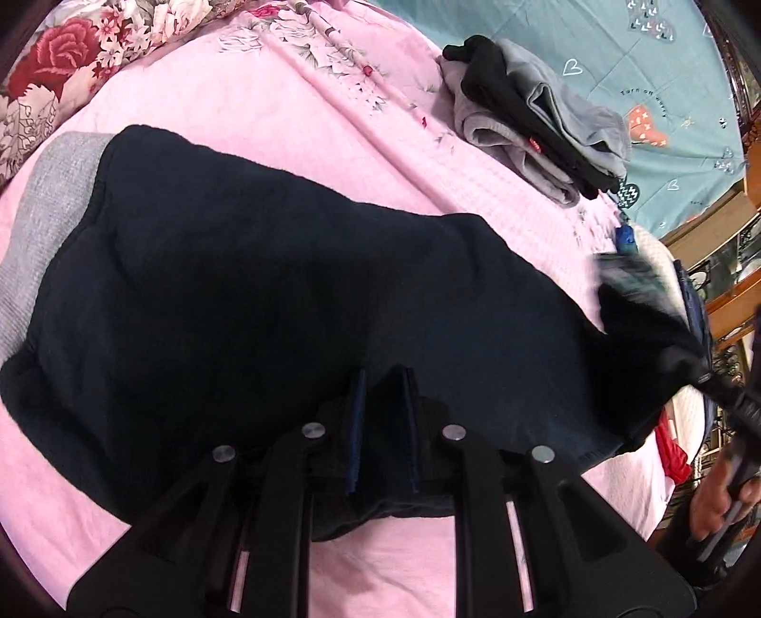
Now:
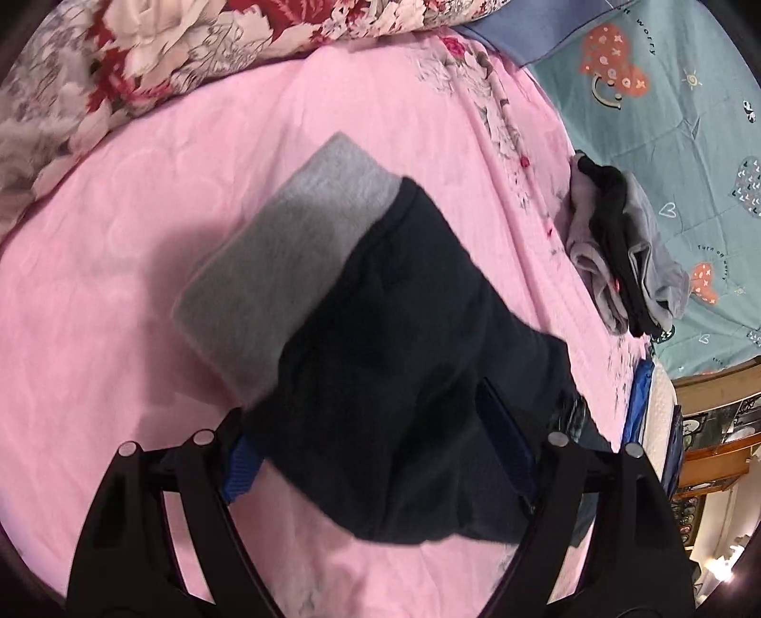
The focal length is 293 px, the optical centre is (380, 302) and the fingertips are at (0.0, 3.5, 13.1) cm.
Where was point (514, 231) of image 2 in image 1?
[365, 132]
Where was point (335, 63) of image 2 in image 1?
[126, 82]
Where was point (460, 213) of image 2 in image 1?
[281, 139]
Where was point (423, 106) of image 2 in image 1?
[226, 71]
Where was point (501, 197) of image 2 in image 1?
[338, 108]
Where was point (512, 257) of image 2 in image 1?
[372, 157]
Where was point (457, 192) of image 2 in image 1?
[274, 123]
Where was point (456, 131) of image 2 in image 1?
[269, 75]
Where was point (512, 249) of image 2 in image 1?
[369, 149]
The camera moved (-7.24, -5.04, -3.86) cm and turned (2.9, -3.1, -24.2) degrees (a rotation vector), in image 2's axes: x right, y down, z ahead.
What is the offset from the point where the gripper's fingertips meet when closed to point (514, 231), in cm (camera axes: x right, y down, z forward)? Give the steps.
Same point in image 1: (365, 132)
Lens distortion: too large to triangulate
Depth by eye ≈ 25.8 cm
Right of the camera ≈ 13.1 cm
Down from the camera ≈ -6.9 cm
Offset = (right, down, depth) - fingertips = (13.1, -6.9, 25.8) - (0.0, 3.5, 13.1) = (13.1, -10.4, 12.7) cm
If I closed now, would that point be between the fingertips? no
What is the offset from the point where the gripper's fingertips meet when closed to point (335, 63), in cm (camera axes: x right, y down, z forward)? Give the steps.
Same point in image 1: (126, 82)
Lens distortion: too large to triangulate
Depth by eye ≈ 17.1 cm
Right of the camera ≈ -3.5 cm
Down from the camera ≈ -18.8 cm
Offset = (right, down, depth) - fingertips = (-3.5, -18.8, 17.1) - (0.0, 3.5, 13.1) = (-3.5, -22.3, 4.0) cm
If I closed now, would that point be between the fingertips? no
